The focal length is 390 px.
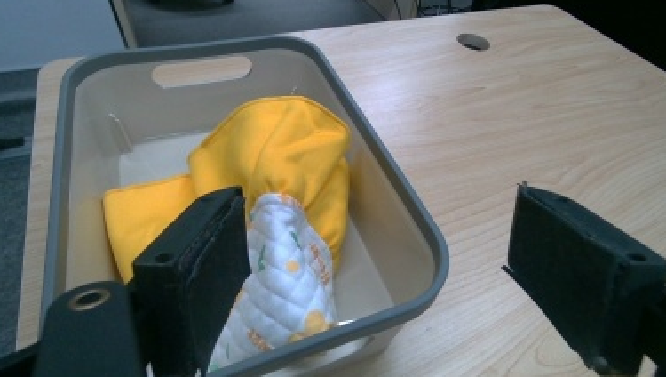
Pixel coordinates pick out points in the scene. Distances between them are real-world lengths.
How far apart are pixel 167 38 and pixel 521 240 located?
1706mm

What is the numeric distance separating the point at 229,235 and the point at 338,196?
7.06 inches

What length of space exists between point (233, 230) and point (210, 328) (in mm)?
23

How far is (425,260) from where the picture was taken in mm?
220

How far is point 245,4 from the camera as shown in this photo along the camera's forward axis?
1.767 meters

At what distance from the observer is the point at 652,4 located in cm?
82.3

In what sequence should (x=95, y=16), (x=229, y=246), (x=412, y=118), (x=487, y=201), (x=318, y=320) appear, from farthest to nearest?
(x=95, y=16) > (x=412, y=118) > (x=487, y=201) > (x=318, y=320) > (x=229, y=246)

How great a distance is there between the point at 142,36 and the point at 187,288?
1737 mm

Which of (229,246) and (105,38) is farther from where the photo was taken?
(105,38)

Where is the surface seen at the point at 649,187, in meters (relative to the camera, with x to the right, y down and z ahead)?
(0.325, -0.001, 0.387)

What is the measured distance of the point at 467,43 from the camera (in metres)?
0.555

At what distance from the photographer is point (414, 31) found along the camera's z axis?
0.567 m

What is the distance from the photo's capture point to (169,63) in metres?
0.315

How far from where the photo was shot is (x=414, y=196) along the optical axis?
228mm

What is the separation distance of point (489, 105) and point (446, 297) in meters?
0.268

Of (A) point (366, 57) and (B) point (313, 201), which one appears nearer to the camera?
(B) point (313, 201)

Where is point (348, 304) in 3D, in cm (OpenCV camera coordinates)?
(1.1, 8.2, 27.1)

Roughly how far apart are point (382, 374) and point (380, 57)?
39.2 cm

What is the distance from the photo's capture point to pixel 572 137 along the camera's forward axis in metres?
0.430

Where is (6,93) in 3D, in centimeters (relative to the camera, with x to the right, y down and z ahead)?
(-108.2, -31.5, 127.6)

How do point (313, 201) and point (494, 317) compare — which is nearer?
point (313, 201)

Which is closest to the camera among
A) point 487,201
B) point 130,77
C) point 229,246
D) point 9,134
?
point 229,246

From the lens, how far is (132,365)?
0.160 feet
